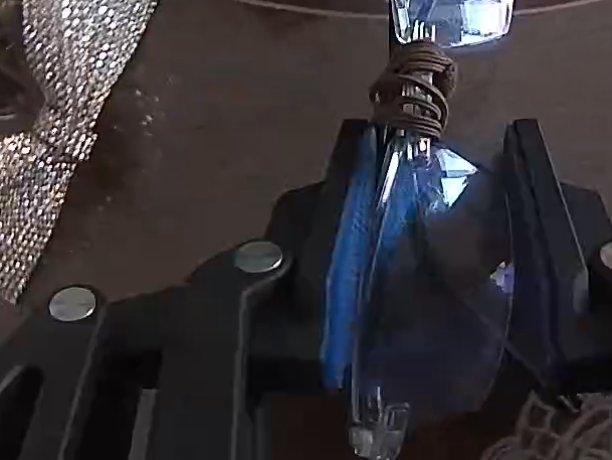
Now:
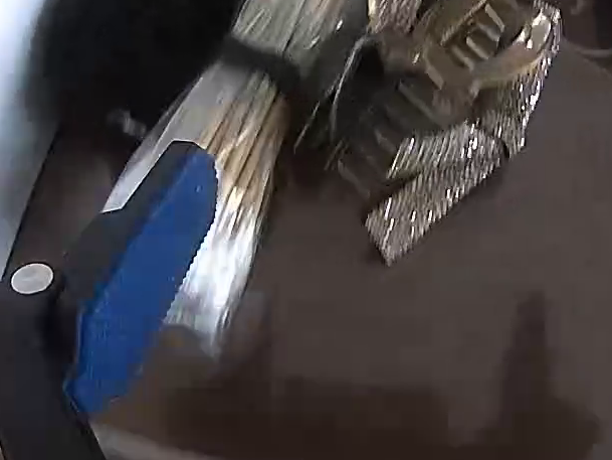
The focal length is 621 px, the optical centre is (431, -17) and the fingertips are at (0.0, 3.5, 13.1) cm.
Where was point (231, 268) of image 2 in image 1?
out of view
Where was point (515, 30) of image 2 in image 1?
out of view
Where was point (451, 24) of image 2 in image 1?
out of view
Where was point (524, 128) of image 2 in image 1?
[94, 115]
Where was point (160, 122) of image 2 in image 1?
out of view
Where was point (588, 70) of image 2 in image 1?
[216, 2]
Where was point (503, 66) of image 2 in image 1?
out of view
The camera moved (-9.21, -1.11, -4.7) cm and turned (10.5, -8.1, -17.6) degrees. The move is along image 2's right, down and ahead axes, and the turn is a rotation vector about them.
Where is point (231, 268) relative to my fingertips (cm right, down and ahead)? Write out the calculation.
In image 1: out of view, so can't triangulate
Depth: about 13.0 cm
Right of the camera: about -4.7 cm
Down from the camera: about 6.7 cm
Offset = (right, down, depth) - fingertips = (-4.7, 6.7, 13.0) - (0.0, 3.5, 13.1) = (-4.7, 3.2, -0.1) cm
Between the fingers? no
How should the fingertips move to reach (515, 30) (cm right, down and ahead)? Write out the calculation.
In image 1: out of view, so can't triangulate
Depth: about 15.1 cm
Right of the camera = (x - centre x) * depth / focal length = (515 - 431) * 15.1 / 621 = 2.0 cm
Down from the camera = (y - centre y) * depth / focal length = (30 - (-17)) * 15.1 / 621 = 1.1 cm
Offset = (right, down, depth) - fingertips = (2.0, 1.1, 15.1) - (0.0, 3.5, 13.1) = (2.0, -2.4, 2.0) cm
Between the fingers? no
